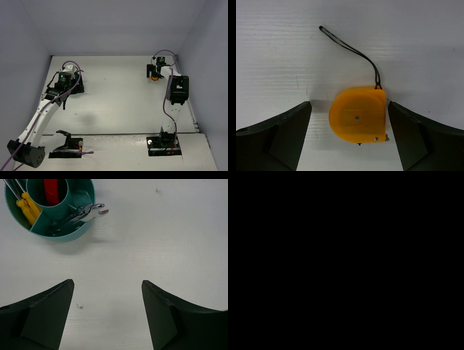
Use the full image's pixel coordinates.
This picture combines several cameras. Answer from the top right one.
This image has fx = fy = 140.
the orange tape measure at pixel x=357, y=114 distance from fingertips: 0.8 in
